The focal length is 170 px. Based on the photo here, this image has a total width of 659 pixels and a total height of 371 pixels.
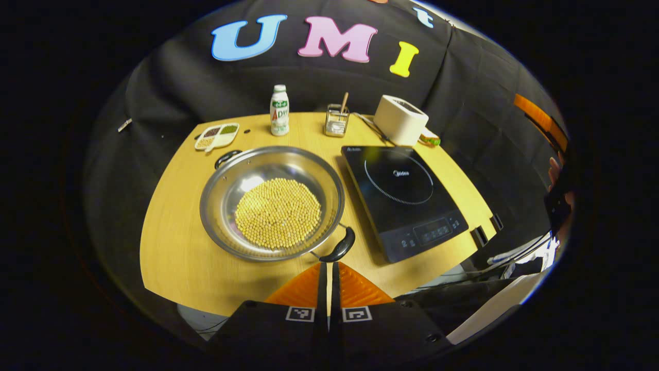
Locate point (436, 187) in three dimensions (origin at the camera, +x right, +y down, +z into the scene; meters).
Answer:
(0.283, -0.003, 0.364)

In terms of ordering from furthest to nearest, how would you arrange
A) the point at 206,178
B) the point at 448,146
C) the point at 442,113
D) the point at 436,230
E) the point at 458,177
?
the point at 448,146, the point at 442,113, the point at 458,177, the point at 206,178, the point at 436,230

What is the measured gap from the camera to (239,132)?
21.22 inches

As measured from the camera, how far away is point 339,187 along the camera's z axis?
0.306 m

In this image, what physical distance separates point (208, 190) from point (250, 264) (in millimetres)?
174

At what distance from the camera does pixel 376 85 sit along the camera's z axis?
698mm

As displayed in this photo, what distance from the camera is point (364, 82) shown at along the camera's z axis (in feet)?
2.215

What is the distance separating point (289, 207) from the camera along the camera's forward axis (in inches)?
12.81

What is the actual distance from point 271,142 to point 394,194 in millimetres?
426

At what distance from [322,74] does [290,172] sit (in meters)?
0.629

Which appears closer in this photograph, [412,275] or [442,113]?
[412,275]

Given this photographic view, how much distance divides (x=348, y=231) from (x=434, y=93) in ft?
3.683

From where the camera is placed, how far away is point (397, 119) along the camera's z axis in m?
0.510

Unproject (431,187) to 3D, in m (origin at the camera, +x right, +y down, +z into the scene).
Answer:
(0.262, -0.003, 0.362)

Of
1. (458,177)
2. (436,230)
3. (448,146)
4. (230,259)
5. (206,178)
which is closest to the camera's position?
(230,259)

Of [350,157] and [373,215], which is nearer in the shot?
[373,215]

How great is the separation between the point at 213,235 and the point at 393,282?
336 mm

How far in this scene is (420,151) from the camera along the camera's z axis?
56.2 cm

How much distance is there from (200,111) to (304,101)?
1.752ft

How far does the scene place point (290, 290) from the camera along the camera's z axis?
9.0 cm

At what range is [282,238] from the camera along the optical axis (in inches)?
10.93

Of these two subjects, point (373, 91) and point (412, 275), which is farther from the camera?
point (373, 91)

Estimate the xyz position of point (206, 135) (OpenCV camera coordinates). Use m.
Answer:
(-0.467, -0.231, 0.471)
